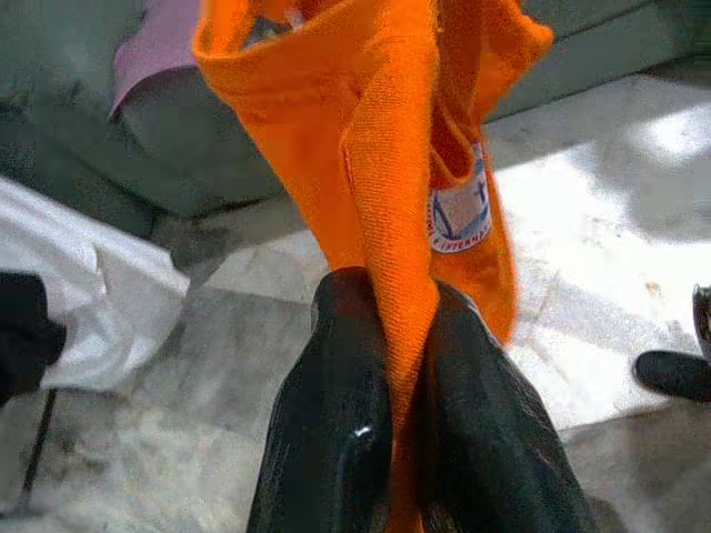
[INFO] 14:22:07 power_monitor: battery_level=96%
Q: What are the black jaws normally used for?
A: Gripping and picking things up
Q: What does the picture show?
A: A black gripper is pinching a piece of orange cloth with a sewn-on badge above a pale, marble-look floor.
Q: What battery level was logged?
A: 96%
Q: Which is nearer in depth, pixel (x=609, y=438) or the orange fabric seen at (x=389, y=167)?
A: I'd say the orange fabric seen at (x=389, y=167).
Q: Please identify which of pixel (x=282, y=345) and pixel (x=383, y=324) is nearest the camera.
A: Pixel (x=383, y=324) is closer.
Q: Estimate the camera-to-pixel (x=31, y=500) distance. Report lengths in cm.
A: The camera is 100.2 centimeters from pixel (x=31, y=500).
